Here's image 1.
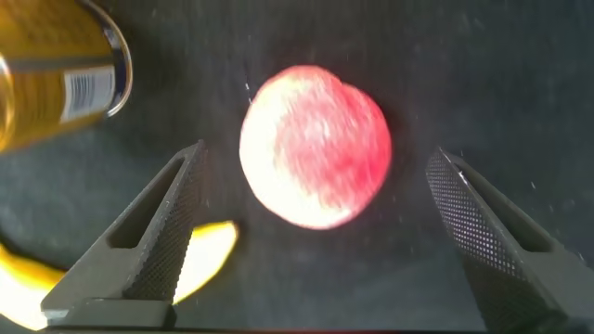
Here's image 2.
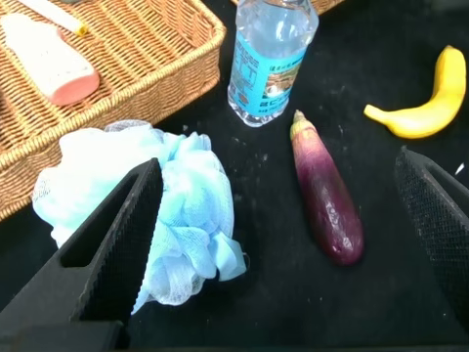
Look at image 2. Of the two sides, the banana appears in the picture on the right.
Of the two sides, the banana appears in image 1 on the left.
